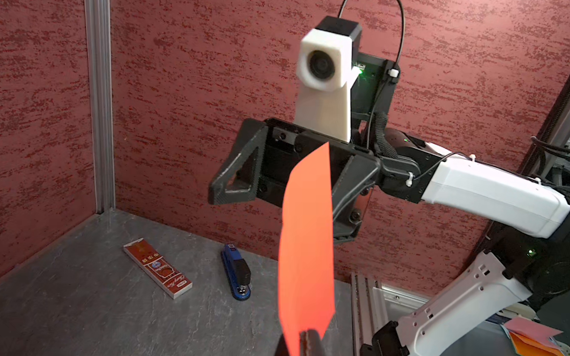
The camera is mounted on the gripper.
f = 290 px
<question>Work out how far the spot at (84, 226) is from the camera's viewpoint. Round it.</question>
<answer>76 cm</answer>
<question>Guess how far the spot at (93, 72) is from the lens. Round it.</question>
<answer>70 cm</answer>
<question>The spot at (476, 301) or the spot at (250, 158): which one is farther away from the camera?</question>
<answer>the spot at (476, 301)</answer>
